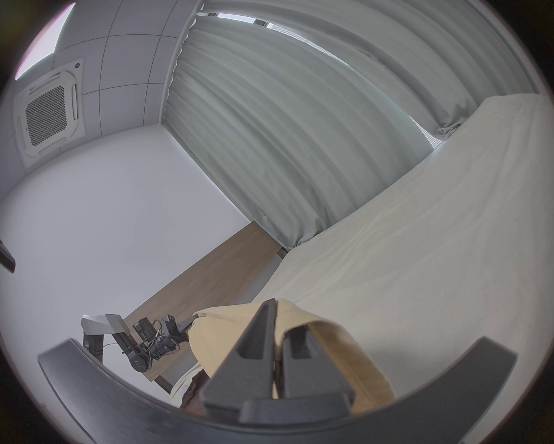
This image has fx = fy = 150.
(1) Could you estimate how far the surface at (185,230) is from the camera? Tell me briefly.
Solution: I'd estimate 115 centimeters.
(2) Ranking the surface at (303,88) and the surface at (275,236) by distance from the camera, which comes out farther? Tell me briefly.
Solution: Probably the surface at (275,236).
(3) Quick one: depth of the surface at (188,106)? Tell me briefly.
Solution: Close to 125 centimeters.
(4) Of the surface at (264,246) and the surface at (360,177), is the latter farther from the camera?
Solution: nope
